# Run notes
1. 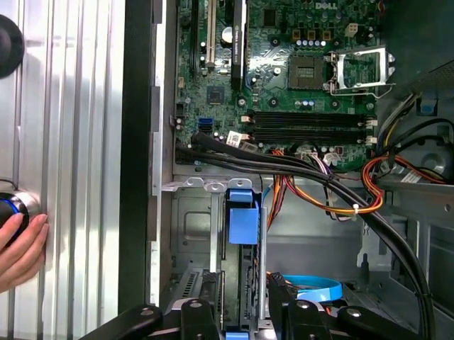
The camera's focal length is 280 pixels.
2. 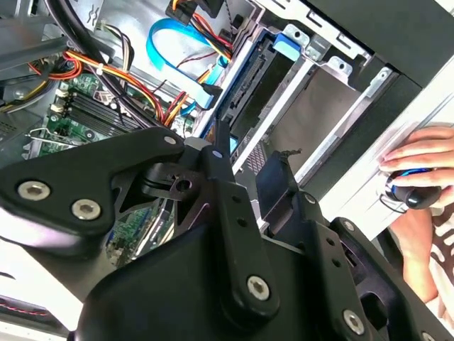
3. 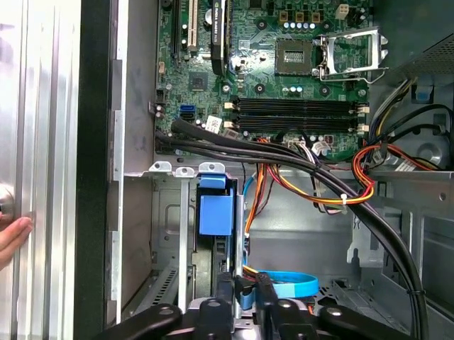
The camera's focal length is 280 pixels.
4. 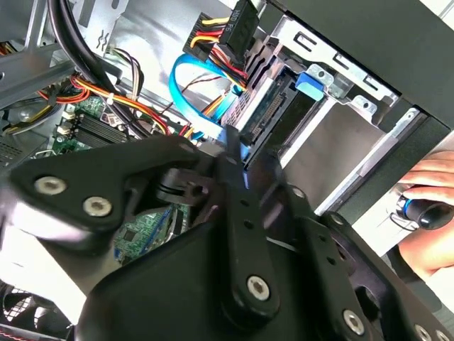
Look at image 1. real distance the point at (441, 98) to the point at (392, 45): 3.8 inches.
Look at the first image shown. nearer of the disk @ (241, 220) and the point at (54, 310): The disk @ (241, 220).
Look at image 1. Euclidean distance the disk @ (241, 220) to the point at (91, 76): 11.6 inches.
